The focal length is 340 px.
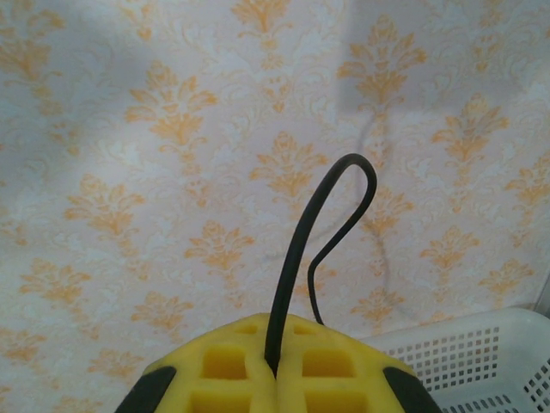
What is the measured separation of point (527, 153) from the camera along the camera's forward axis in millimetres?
276

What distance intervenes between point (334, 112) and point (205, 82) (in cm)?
8.9

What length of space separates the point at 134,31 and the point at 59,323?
26.9cm

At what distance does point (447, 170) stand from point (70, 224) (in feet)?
0.99

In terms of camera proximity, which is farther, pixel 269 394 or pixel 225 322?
pixel 225 322

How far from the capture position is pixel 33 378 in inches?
13.57

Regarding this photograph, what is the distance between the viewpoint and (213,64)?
0.682 ft

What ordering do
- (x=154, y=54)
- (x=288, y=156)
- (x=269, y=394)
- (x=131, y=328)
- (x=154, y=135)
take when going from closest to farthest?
(x=269, y=394)
(x=154, y=54)
(x=154, y=135)
(x=288, y=156)
(x=131, y=328)

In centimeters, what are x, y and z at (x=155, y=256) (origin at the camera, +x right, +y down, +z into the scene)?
(-10.4, 4.5, 28.4)

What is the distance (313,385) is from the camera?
5.8cm

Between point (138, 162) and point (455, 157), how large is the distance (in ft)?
0.80

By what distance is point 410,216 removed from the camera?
11.70 inches

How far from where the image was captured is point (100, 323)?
31.6 cm

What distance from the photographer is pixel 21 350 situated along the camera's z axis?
0.32 m

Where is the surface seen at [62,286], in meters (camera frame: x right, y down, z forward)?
(-0.186, 0.071, 0.286)

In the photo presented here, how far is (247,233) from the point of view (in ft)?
0.93

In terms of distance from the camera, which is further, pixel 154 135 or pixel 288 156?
pixel 288 156

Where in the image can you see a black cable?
(301,228)
